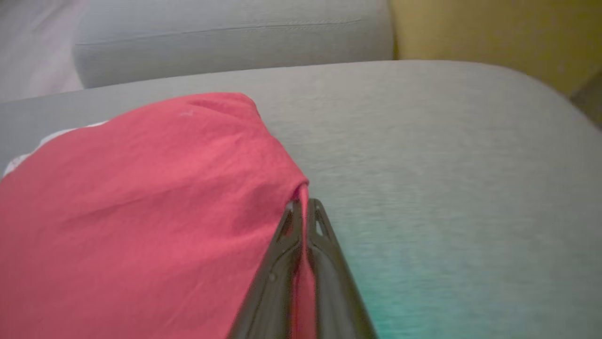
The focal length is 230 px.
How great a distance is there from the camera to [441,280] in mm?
111

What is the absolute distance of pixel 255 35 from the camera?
0.340 metres

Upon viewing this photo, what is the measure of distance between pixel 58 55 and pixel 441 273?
1644 mm

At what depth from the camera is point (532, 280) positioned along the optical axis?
11.2cm

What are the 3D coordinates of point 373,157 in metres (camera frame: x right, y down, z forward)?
(0.050, -0.022, 0.163)

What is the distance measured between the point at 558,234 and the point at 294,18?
385 millimetres

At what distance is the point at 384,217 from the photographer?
0.445ft

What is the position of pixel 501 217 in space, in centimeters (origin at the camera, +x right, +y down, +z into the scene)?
(11.7, 1.7, 13.3)

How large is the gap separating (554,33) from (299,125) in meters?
0.256

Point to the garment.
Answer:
(140,212)

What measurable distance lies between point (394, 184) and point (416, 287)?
2.45 inches

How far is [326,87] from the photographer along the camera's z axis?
21.5cm

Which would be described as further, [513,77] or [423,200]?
[513,77]

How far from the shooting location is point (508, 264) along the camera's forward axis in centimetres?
11.5

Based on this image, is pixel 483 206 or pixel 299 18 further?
pixel 299 18

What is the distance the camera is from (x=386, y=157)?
16.2cm

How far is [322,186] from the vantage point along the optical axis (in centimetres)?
14.9

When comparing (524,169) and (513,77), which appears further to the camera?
(513,77)
